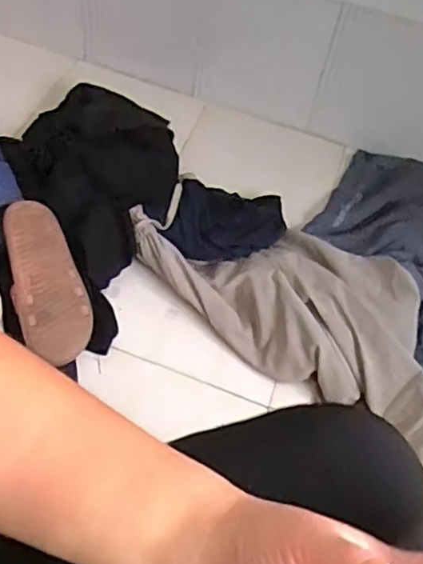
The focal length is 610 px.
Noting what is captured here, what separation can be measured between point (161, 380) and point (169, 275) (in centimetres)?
16.4

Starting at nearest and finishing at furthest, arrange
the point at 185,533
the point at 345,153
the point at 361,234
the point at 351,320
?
1. the point at 185,533
2. the point at 351,320
3. the point at 361,234
4. the point at 345,153

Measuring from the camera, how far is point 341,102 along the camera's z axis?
1196 mm

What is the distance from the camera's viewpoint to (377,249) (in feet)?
3.46

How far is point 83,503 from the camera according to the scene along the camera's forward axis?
0.30 metres

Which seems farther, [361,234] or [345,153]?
[345,153]

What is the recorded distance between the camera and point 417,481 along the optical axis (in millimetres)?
428

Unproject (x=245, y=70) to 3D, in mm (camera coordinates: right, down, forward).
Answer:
(76, -481, 1357)

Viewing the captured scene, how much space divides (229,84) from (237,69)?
4.3 cm

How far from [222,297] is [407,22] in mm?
585

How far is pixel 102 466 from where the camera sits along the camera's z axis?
300 mm

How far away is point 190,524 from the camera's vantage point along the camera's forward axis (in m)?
0.29

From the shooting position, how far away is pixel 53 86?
125.1cm

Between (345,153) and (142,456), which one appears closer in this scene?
(142,456)

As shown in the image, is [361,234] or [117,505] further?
[361,234]

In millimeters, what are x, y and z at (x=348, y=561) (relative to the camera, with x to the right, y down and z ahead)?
(51, 103, 236)

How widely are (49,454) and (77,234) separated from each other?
2.401ft

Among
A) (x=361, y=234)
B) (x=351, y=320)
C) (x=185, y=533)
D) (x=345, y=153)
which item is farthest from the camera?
(x=345, y=153)

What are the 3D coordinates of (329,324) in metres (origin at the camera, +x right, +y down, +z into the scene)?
(0.175, 0.062, 0.921)

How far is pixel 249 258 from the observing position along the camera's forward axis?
972 mm

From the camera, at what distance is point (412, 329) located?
0.93 m

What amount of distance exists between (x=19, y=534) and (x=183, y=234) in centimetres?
70.3

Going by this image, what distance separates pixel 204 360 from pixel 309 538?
67.9 cm
